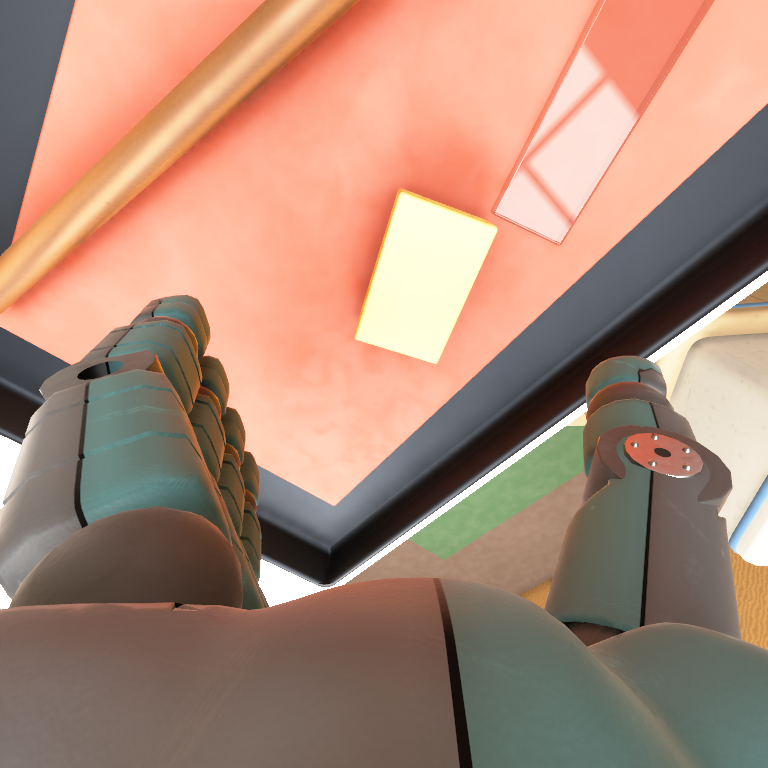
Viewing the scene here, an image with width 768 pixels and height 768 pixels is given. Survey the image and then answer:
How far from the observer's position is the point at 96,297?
0.859 ft

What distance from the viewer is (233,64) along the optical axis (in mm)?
171

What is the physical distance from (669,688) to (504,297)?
24.3 centimetres

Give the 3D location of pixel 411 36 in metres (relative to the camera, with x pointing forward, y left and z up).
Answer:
(0.189, -0.014, 0.177)

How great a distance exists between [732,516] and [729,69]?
0.588 m

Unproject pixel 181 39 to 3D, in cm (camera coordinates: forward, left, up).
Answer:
(19.1, 10.5, 17.8)

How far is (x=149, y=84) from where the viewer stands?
0.200 m

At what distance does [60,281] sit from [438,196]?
0.263 metres

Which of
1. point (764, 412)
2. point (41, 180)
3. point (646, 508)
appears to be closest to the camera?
point (646, 508)

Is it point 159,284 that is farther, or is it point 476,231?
point 159,284

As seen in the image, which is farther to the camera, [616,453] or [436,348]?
[436,348]

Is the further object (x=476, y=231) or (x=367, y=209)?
(x=367, y=209)

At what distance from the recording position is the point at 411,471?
353 millimetres

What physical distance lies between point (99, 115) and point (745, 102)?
14.01 inches

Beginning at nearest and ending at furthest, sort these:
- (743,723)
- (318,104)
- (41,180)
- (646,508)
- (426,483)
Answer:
(743,723) → (646,508) → (318,104) → (41,180) → (426,483)

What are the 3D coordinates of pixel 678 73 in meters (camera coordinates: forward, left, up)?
(0.194, -0.155, 0.163)

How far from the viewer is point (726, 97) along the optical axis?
19.9cm

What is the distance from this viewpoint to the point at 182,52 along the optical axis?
0.193 meters

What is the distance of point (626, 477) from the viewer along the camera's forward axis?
99mm

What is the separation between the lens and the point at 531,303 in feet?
0.849

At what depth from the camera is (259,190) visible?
22.5 centimetres

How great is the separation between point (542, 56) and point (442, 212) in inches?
3.66

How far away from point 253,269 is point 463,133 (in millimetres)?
154
